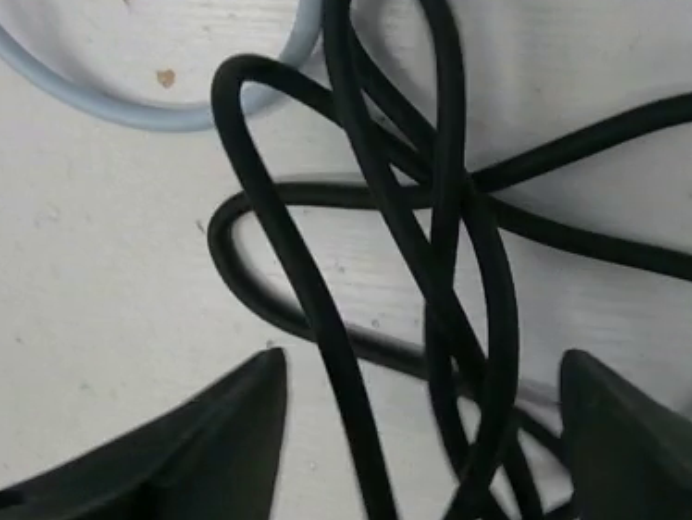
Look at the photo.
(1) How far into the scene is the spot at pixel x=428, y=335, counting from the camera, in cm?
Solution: 18.9 cm
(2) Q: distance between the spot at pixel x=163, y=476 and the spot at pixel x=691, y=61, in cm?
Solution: 15.5 cm
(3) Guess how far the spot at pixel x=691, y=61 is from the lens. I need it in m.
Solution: 0.171 m
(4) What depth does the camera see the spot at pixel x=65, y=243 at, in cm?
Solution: 26.8 cm
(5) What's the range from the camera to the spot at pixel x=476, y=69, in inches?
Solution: 7.6 in
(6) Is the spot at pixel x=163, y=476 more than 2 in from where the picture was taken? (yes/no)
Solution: yes
